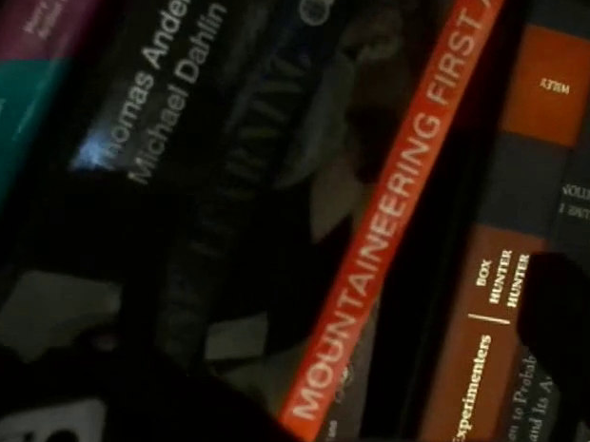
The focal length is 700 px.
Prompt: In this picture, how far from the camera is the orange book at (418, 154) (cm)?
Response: 16.3 cm.

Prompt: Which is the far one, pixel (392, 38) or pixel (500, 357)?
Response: Pixel (500, 357).

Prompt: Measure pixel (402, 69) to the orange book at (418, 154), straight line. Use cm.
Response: 2.2 cm.

